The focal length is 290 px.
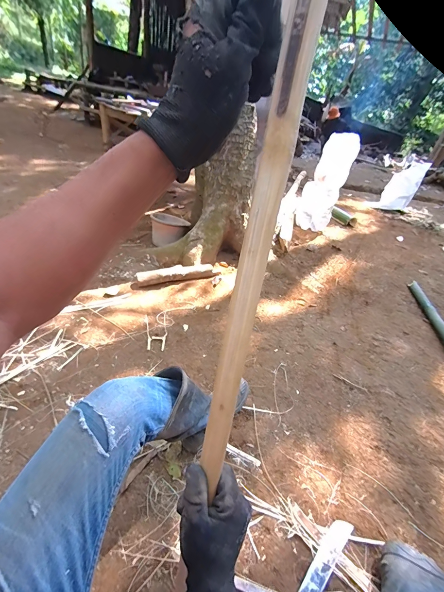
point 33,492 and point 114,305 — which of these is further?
point 114,305

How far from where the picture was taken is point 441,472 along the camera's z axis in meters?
0.774

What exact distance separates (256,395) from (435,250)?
2010mm

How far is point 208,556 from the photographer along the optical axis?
10.78 inches

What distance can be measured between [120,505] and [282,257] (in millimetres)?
1520

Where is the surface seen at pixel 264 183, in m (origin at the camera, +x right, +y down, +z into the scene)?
(0.034, -0.089, 0.237)

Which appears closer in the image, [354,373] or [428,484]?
[428,484]

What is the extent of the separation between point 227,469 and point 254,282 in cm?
21.6

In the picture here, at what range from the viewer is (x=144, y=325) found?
4.011ft

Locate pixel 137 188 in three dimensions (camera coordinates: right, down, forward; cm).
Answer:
(-7.2, -9.0, 24.8)

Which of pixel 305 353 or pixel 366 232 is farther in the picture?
pixel 366 232

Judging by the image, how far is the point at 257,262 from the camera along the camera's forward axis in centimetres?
25.1

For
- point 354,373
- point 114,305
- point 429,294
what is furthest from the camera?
point 429,294

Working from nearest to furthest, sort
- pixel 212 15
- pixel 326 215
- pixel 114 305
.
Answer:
pixel 212 15 < pixel 114 305 < pixel 326 215

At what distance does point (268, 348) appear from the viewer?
3.743 feet

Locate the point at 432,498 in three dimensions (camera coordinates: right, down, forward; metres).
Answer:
(0.536, 0.517, 0.716)

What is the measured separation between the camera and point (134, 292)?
146.8 centimetres

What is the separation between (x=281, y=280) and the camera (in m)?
1.646

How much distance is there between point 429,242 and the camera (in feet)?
7.564

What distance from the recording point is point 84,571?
13.95 inches

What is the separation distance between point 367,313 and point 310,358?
19.42 inches

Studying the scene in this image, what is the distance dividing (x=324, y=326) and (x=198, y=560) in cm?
113.2

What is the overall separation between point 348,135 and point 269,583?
2.441 meters
